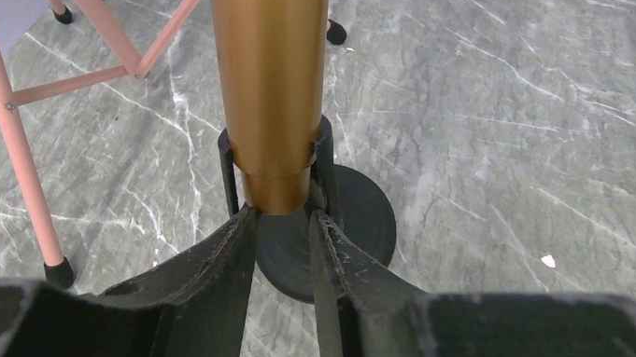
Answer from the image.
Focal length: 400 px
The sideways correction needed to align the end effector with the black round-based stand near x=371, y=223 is 62 mm to the right.
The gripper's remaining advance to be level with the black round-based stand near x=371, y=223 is 84 mm.
